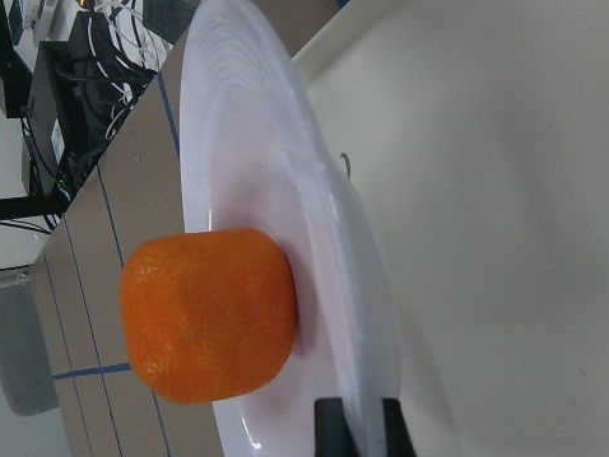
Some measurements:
I'd like the distance from the camera to the surface at 75,220.
Answer:
approx. 829 millimetres
How far is it from the surface at 576,280 over to the surface at 79,206?
Answer:
approx. 718 millimetres
depth of the surface at 319,14
Answer:
approx. 305 millimetres
Which one's nearer, the surface at 85,68 or the surface at 303,411?
Answer:
the surface at 303,411
The surface at 79,206 — depth?
Answer:
approx. 802 millimetres
Depth to the surface at 576,280, please.
Answer:
approx. 207 millimetres
The surface at 191,173: more than 520 millimetres from the lens or not?
Answer:
no
